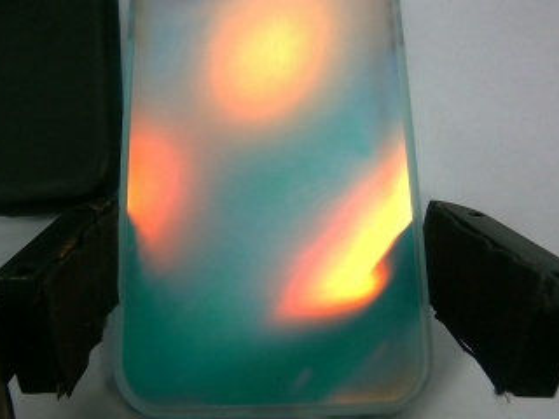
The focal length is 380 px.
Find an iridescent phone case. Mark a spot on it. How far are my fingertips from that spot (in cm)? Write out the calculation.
Where the fingertips would meet: at (268, 235), depth ≈ 11.4 cm
Iridescent phone case: at (269, 325), depth ≈ 8.1 cm
Ahead = object depth − fingertip depth = 8.1 − 11.4 = -3.3 cm
Right of the fingertips ≈ -0.2 cm
Down from the fingertips ≈ 1.7 cm
Straight-line distance = √(ahead² + right² + down²) = √((-3.3)² + (-0.2)² + 1.7²) = 3.7 cm
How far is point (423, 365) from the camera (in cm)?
8.1
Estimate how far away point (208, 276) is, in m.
0.083
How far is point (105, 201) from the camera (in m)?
0.087
